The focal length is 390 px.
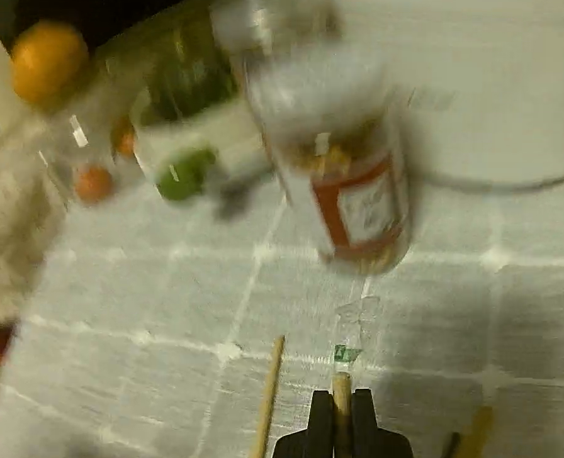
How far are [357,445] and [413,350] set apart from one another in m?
0.110

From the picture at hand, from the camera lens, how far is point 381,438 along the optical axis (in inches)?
3.25

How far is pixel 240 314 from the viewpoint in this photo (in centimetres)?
23.0

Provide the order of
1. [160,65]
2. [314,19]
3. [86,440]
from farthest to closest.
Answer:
[160,65]
[86,440]
[314,19]

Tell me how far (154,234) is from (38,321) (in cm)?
14.3

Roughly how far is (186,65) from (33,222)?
1.197ft

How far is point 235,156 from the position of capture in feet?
0.885

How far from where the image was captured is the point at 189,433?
190 mm

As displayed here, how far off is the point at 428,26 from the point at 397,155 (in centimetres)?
6.7

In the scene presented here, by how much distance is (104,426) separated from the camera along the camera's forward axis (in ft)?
0.690

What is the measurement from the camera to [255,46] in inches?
7.06

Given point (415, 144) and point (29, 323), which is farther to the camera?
point (29, 323)

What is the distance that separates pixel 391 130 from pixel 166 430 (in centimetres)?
19.9

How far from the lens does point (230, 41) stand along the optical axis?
0.603 feet

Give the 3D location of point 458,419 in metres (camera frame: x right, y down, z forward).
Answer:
(0.080, 0.086, 0.148)

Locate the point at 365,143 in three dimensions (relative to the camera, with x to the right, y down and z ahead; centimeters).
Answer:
(3.4, -3.7, 16.0)

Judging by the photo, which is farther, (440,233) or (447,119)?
(440,233)

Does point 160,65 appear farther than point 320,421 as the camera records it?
Yes

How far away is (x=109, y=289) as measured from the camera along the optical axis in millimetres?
290

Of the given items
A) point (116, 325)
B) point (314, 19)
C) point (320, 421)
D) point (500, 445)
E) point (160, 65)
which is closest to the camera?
point (320, 421)

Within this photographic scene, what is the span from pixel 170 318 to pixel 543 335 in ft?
0.739

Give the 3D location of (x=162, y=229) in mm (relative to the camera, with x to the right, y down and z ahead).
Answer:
(-99, -2, 311)

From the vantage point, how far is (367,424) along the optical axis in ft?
0.288
